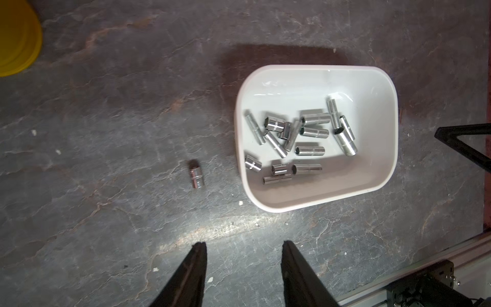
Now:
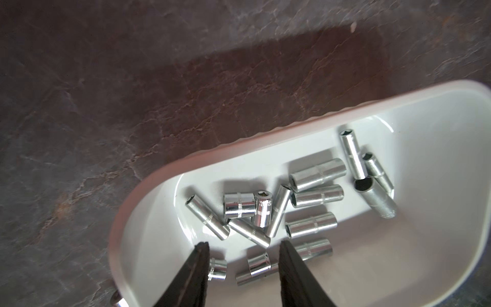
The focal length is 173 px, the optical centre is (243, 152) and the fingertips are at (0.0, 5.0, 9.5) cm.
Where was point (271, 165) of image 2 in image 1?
[291, 109]
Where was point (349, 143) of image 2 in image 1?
[332, 105]
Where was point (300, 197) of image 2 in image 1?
[306, 129]
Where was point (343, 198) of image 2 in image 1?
[328, 137]
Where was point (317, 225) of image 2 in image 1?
[314, 150]
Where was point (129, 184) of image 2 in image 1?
[215, 99]
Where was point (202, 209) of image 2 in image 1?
[253, 122]
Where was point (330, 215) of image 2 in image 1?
[321, 147]
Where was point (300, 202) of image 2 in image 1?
[306, 132]
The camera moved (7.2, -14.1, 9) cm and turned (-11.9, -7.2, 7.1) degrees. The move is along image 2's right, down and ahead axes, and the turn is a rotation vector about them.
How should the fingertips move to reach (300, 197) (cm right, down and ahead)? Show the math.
In image 1: (306, 129)
Lens distortion: small
Corrected for the turn = (306, 129) rotated by (11.9, 7.2, -7.1) degrees = (330, 78)
Disparity in y = 78 - 197 = -119 px
Pixels from centre = 78 - 152 = -74 px
Depth = (focal length * move down - pixels from centre * move ahead) / disparity = (173 * (-14.1) - (-74) * 9) / (-119) = (-2439.3 - (-666)) / (-119) = -1773.3 / (-119) = 14.9 cm
Right of the camera: about 4.9 cm
Down from the camera: about 3.7 cm
From the fingertips = (right, down, depth) - fingertips = (4.9, 3.7, 14.9) - (0.0, 5.0, 9.5) = (4.9, -1.3, 5.4) cm
Is that point where the fingertips would close? no
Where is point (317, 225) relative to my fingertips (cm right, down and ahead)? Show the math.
In image 1: (314, 150)
Lens distortion: small
Corrected for the turn = (314, 150) rotated by (11.9, 7.2, -7.1) degrees = (340, 101)
Disparity in y = 101 - 225 = -124 px
Pixels from centre = 101 - 152 = -51 px
Depth = (focal length * move down - pixels from centre * move ahead) / disparity = (173 * (-14.1) - (-51) * 9) / (-124) = (-2439.3 - (-459)) / (-124) = -1980.3 / (-124) = 16.0 cm
Right of the camera: about 6.9 cm
Down from the camera: about 6.3 cm
From the fingertips = (right, down, depth) - fingertips = (6.9, 6.3, 16.0) - (0.0, 5.0, 9.5) = (6.9, 1.3, 6.5) cm
Is that point where the fingertips would close? no
